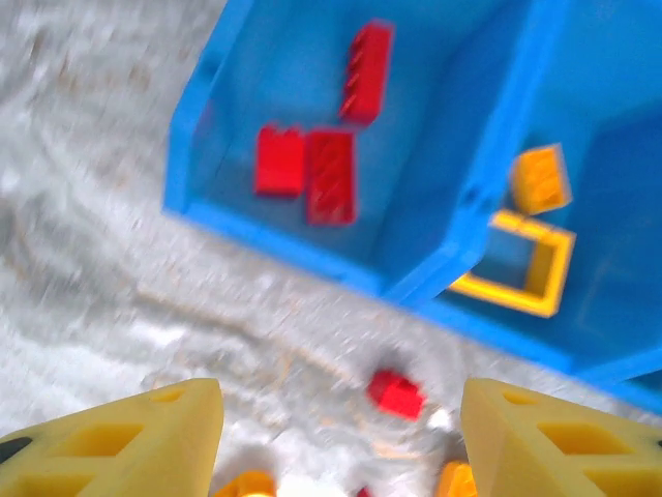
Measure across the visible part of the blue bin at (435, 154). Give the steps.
True size ≈ 16.1 cm
Edge pixels: (200, 59), (509, 162)
Size in pixels = √((509 − 200)² + (162 − 59)²) = 326 px
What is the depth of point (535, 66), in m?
0.218
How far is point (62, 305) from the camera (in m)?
0.266
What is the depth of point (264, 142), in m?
0.264
